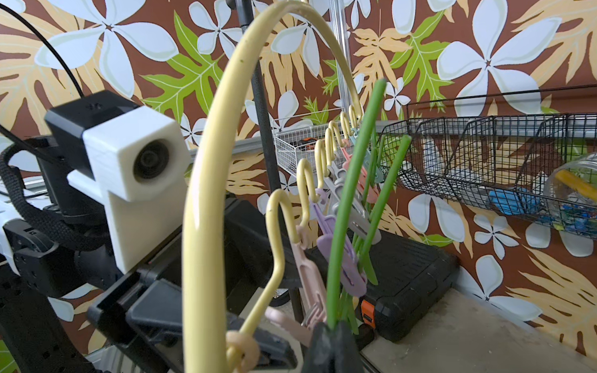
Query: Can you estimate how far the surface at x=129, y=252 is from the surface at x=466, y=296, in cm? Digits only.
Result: 70.7
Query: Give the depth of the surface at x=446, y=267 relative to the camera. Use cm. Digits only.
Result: 62.1
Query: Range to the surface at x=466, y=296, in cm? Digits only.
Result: 61.3
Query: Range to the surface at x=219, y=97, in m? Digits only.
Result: 0.070
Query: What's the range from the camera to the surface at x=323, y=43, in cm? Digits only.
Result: 84.9
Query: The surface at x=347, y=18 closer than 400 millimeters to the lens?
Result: No.
